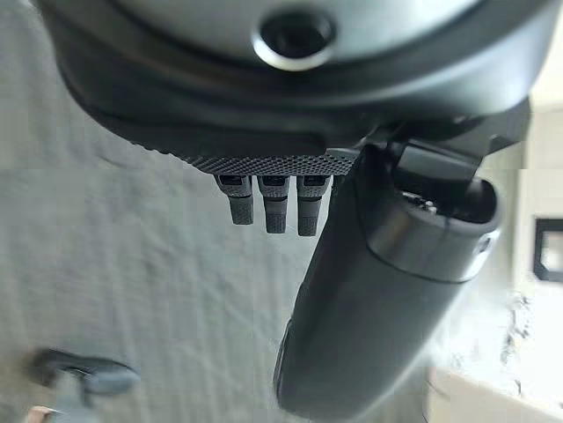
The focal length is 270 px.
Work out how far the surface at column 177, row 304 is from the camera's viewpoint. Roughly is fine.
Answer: 58 centimeters
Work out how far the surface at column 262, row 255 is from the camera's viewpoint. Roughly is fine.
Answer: 70 centimeters
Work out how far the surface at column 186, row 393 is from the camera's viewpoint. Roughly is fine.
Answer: 61 centimeters
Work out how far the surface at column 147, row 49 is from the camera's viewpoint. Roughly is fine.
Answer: 4 centimeters
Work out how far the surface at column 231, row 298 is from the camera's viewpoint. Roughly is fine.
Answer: 66 centimeters
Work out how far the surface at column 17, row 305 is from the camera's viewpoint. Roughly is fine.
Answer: 43 centimeters
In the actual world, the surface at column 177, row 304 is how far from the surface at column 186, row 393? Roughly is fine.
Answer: 21 centimeters
